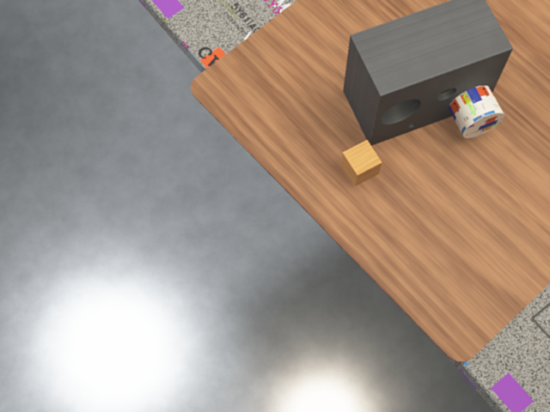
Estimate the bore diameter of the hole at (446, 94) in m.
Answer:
0.022
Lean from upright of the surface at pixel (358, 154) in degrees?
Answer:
90
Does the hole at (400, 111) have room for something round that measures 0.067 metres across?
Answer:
No
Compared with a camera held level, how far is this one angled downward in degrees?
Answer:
68
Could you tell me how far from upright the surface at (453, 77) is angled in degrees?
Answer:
0
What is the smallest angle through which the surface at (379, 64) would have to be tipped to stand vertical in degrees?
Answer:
90
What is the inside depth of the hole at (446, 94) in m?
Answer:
0.008
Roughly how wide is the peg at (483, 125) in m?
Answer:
0.049
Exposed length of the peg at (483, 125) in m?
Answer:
0.036
